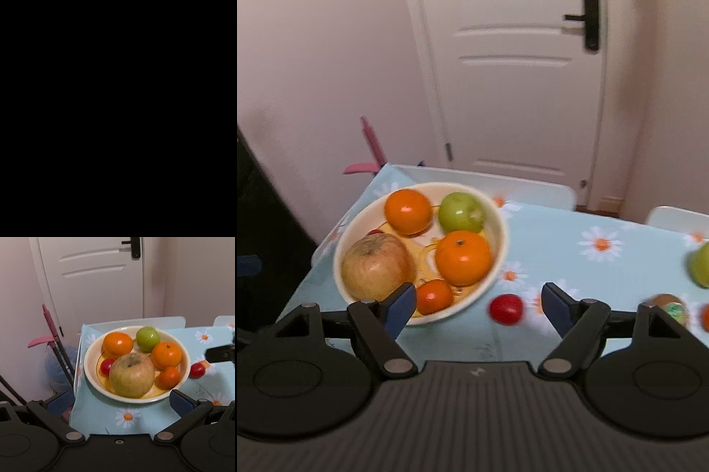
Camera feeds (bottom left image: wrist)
Need depth of the green apple @ (147,338) from the camera.
A) 30.5 cm
B) 62.0 cm
A) 30.5 cm
Could you tell me the width of the large apple @ (132,375)?
A) 4.4 cm
B) 2.8 cm
C) 6.9 cm
C) 6.9 cm
How far does the loose red fruit @ (196,370) lie from the point of view of this shot?
A) 26.8 cm
B) 12.2 cm
A) 26.8 cm
Can you see whether the cream bowl @ (184,358) or the large apple @ (132,375) is farther from the camera?
A) the cream bowl
B) the large apple
A) the cream bowl
